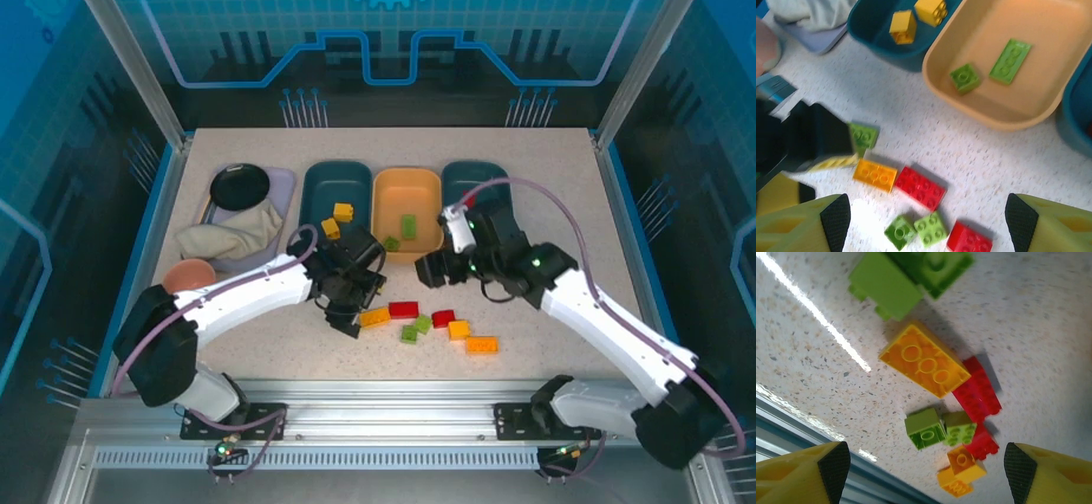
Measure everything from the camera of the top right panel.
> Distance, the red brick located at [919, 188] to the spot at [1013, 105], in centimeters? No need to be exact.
Roughly 17 centimeters.
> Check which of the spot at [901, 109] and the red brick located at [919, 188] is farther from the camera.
The spot at [901, 109].
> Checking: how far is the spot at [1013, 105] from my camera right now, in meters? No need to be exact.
Roughly 0.28 meters.
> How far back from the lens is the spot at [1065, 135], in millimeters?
Roughly 225 millimeters.
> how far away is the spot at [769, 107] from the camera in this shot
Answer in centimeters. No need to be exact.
Roughly 16 centimeters.
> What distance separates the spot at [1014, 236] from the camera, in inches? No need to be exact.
Roughly 3 inches.
